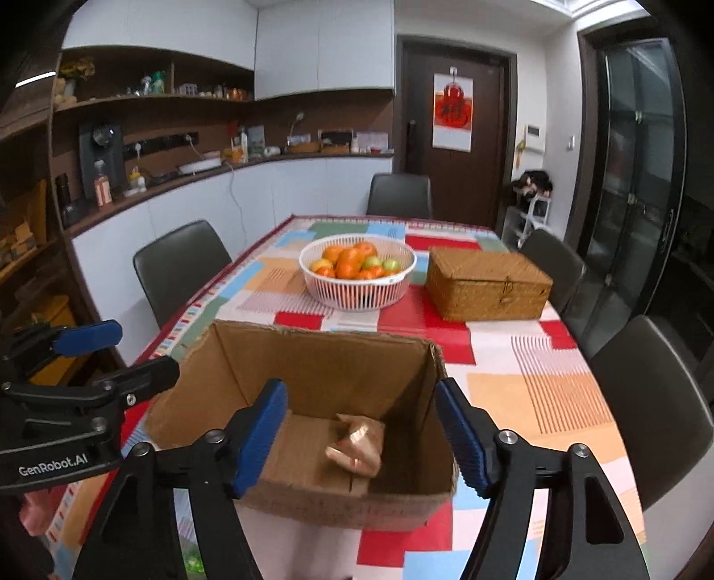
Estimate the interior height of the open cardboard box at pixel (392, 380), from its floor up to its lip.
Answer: 145 millimeters
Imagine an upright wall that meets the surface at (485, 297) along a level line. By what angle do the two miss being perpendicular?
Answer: 89 degrees
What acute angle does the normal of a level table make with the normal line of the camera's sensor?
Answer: 60 degrees
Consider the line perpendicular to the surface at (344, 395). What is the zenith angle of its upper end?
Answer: 89 degrees
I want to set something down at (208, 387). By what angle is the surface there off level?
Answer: 88 degrees
